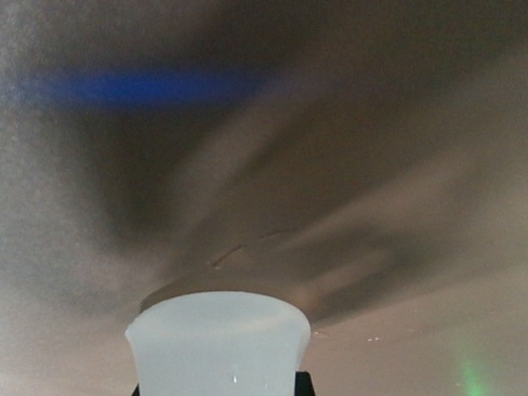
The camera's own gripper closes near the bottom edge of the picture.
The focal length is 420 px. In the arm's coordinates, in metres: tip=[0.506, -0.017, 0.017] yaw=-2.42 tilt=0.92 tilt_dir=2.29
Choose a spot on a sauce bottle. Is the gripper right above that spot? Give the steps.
Sauce bottle: at (218, 378)
Spot straight below the gripper: (227, 337)
Error right in the picture ~ -0.001 m
Error up in the picture ~ 0.043 m, after correcting for the viewing angle (in raw pixels, the point is below the landing spot)
Picture right, in the arm's axes = (cos(yaw), sin(yaw)) = (cos(-2.42), sin(-2.42)) = (-0.751, -0.661)
Picture up, in the arm's axes = (-sin(yaw), cos(yaw)) = (0.661, -0.751)
Move = error right * picture right + error up * picture up = -0.001 * (-0.751, -0.661) + 0.043 * (0.661, -0.751) = (0.029, -0.032) m
Target = tip + move = (0.506, -0.017) + (0.029, -0.032) = (0.535, -0.049) m
Length of the move = sqrt(0.029**2 + (-0.032)**2) = 0.043 m
Lined up (within 0.02 m)? 0.043 >= 0.02, so no
